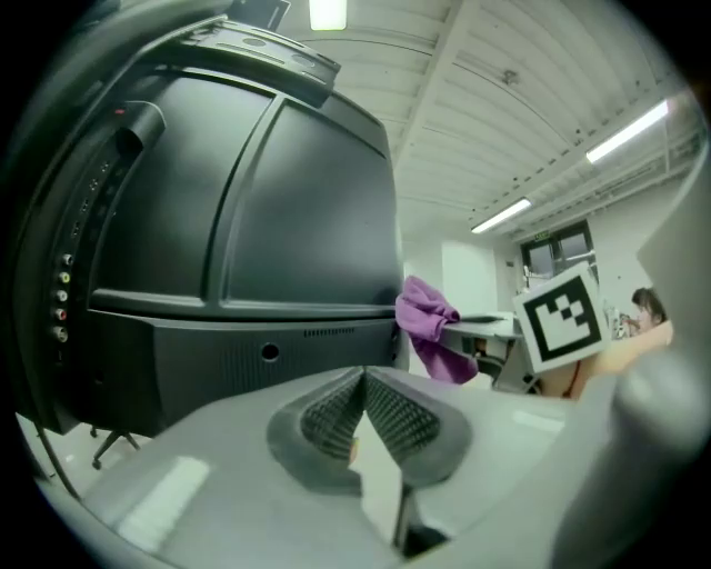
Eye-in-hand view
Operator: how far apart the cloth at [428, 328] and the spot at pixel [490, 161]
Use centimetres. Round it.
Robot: about 258 centimetres
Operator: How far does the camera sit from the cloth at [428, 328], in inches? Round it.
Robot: about 8 inches
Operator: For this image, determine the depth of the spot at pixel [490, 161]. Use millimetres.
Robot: about 1485 millimetres
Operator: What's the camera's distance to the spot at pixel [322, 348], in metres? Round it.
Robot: about 0.15 metres
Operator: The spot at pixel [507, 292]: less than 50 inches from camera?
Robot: nope
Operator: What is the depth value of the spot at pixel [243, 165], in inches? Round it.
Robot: about 5 inches
